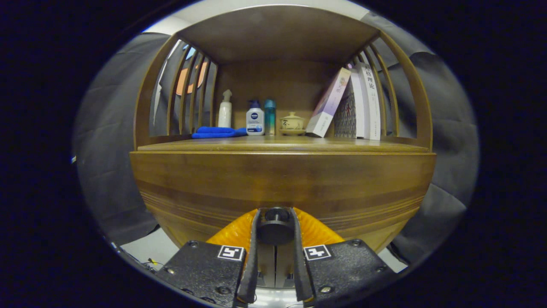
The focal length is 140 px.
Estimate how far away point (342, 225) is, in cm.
14.4
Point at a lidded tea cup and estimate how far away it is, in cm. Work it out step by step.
Position in the image: (292, 123)
Edges: (280, 123), (304, 123)
Span in the image = 304 - 280 = 24 px
True span ≈ 7.3 cm
Depth = focal length * true span / span in the image = 140 * 7.3 / 24 = 42.6 cm
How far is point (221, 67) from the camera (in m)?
0.448
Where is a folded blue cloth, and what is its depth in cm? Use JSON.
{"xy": [216, 132], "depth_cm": 35.7}
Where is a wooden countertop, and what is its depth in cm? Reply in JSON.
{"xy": [282, 146], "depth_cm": 13.4}
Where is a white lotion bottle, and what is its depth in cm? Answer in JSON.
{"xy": [255, 119], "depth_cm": 44.6}
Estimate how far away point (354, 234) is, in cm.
14.6
